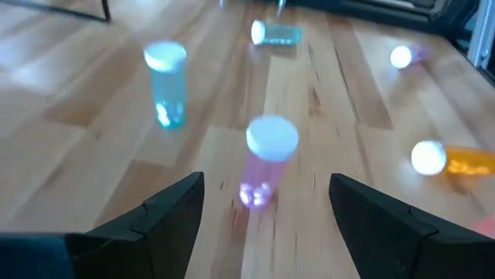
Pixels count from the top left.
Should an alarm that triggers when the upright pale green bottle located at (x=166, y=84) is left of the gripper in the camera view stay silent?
No.
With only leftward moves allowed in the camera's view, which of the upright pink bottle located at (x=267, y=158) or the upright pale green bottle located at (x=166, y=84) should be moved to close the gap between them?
The upright pink bottle.
